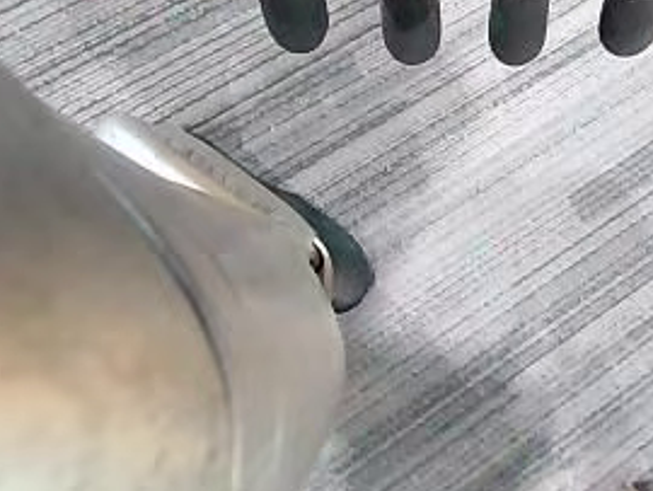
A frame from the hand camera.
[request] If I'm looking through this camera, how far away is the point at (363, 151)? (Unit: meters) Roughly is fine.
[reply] 0.55 meters.
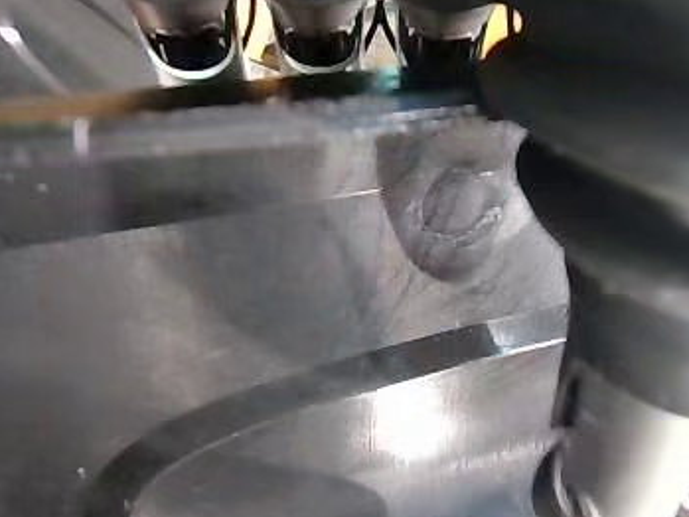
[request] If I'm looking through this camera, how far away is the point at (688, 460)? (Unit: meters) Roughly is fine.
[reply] 0.08 meters.
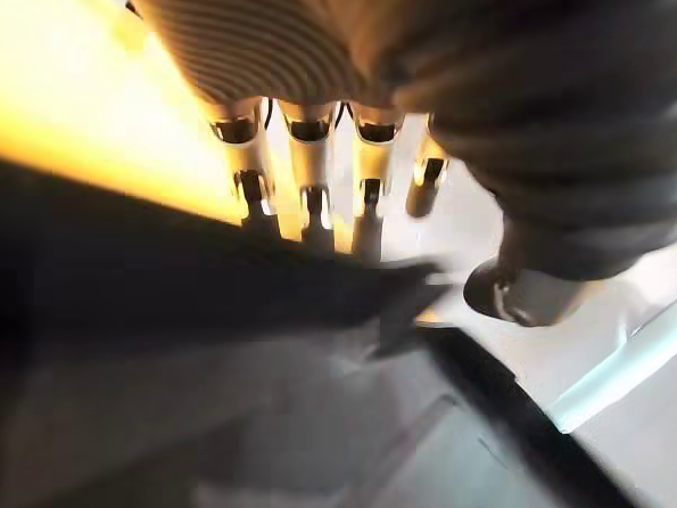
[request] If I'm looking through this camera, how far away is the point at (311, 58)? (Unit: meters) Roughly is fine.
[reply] 0.10 meters.
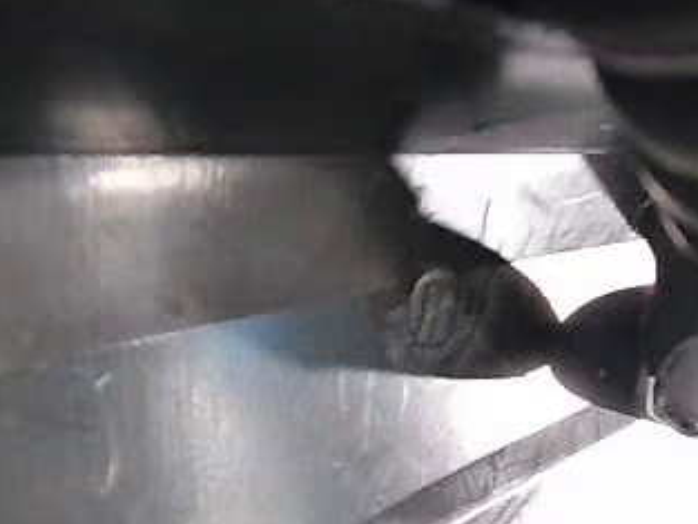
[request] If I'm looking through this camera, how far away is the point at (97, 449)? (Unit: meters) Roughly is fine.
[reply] 0.08 meters.
